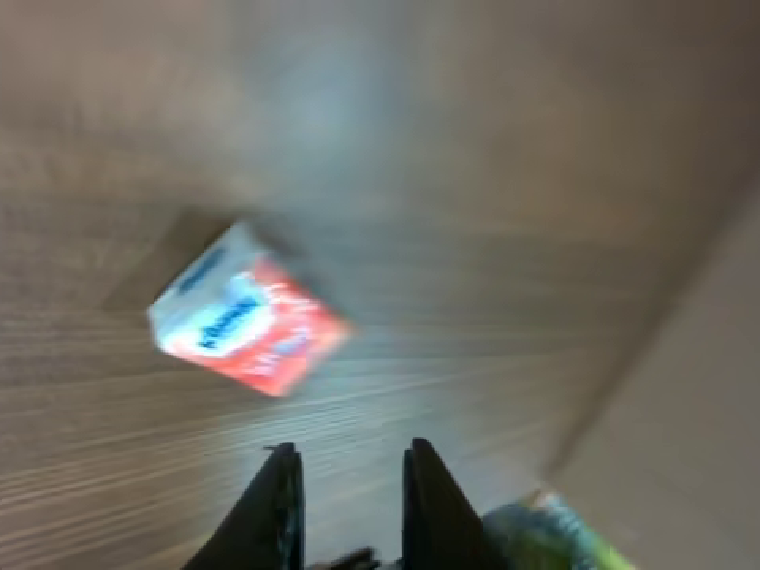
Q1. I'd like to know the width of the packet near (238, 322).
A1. 4.8 cm.

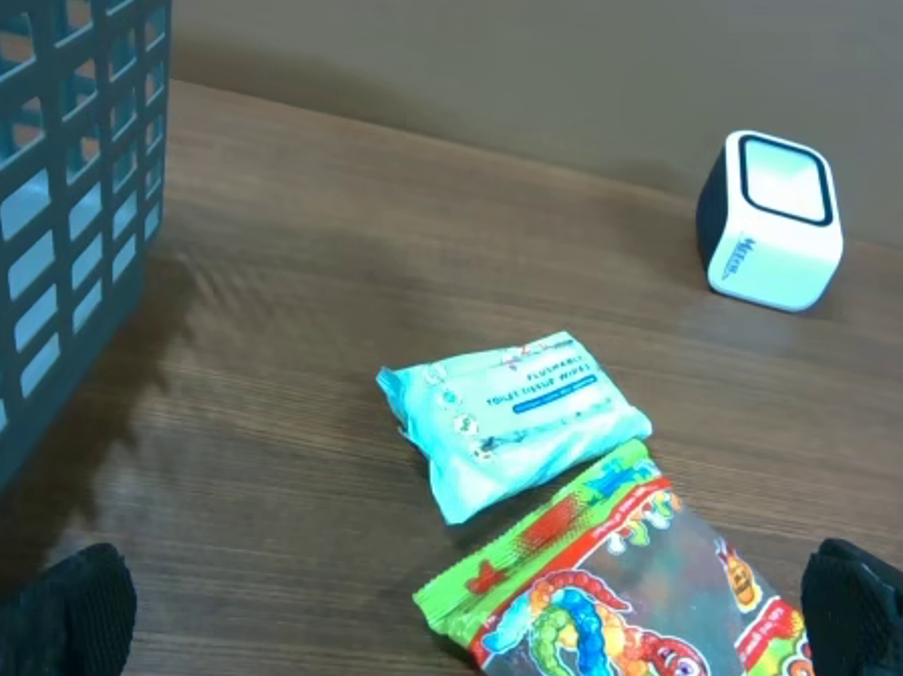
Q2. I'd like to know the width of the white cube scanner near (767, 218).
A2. 11.6 cm.

